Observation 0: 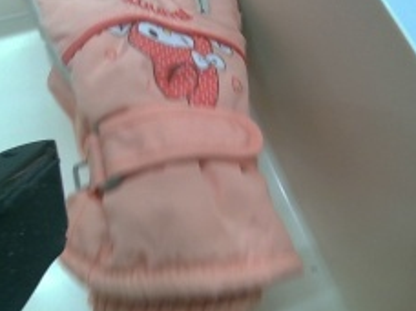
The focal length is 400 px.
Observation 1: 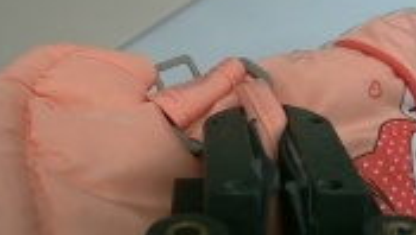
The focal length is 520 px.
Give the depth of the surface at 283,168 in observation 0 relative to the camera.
About 9.5 inches.
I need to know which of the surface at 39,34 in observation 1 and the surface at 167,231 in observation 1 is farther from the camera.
The surface at 39,34 in observation 1.
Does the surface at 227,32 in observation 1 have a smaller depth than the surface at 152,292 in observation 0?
Nope.
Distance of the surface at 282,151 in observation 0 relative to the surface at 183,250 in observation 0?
About 4.3 inches.
